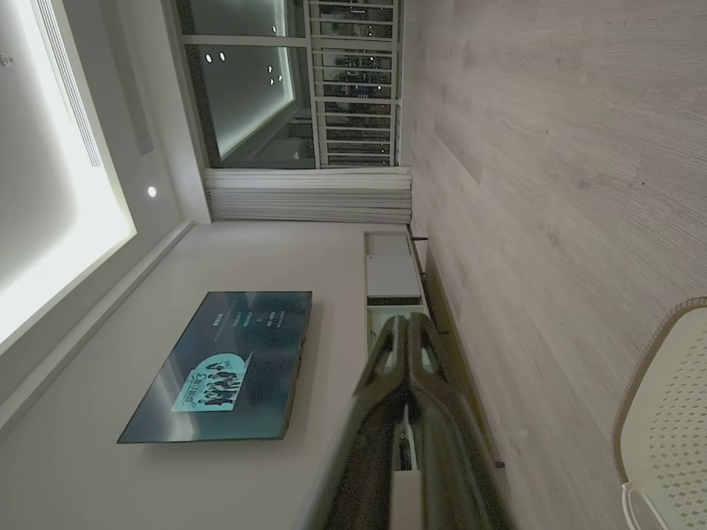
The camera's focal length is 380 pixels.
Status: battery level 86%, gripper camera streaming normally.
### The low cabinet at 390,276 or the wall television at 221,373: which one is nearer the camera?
The nearer one is the wall television.

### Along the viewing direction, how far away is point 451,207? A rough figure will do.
2.2 m.

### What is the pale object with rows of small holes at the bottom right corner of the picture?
a perforated chair seat

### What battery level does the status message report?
86%

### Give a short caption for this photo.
Sideways view of a living room

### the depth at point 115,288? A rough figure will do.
3.2 m, roughly.

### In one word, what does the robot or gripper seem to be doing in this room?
Navigating

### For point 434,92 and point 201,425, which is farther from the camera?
The more distant is point 434,92.

